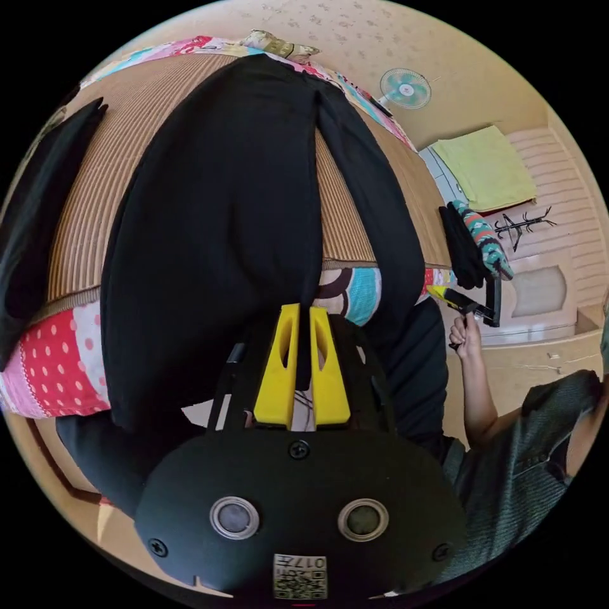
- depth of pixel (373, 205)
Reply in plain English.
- Relative to the camera, pixel (373, 205) sits at a depth of 29.7 centimetres.
